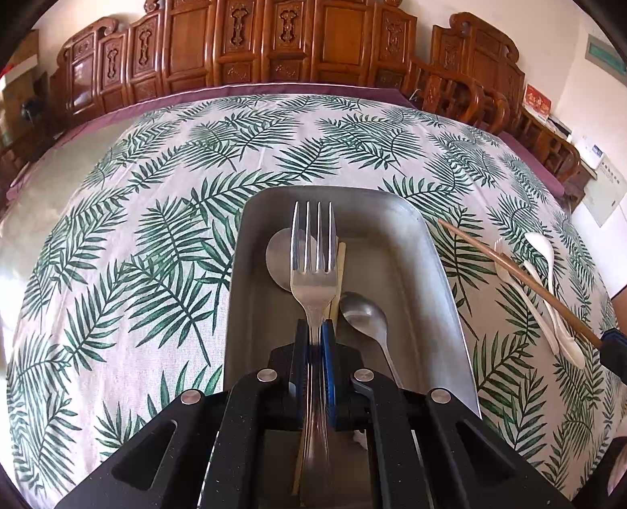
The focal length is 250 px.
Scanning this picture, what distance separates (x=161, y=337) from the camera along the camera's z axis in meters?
0.15

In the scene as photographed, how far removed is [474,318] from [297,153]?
0.27 meters

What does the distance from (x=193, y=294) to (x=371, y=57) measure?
4.010 feet

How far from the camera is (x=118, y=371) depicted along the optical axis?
125mm

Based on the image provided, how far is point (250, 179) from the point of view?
259 millimetres

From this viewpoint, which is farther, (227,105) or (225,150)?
(227,105)

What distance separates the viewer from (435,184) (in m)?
0.29

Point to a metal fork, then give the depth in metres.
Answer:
[313,269], 0.145 metres

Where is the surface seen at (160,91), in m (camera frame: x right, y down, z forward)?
(-0.745, -0.813, 0.841)

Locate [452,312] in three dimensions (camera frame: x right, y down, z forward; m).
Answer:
(0.079, 0.032, 0.121)

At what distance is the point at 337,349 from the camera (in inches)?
3.73

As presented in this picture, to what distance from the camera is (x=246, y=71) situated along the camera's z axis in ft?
2.86

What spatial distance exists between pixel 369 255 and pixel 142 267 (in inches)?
7.83

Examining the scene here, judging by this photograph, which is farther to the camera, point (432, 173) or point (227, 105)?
point (227, 105)

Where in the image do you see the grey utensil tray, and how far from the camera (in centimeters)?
(436, 273), 14.1 centimeters

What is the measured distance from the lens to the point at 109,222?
20.8 centimetres

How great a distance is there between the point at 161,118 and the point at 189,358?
488 millimetres

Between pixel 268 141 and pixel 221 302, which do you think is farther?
pixel 268 141

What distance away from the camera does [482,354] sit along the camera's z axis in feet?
0.52
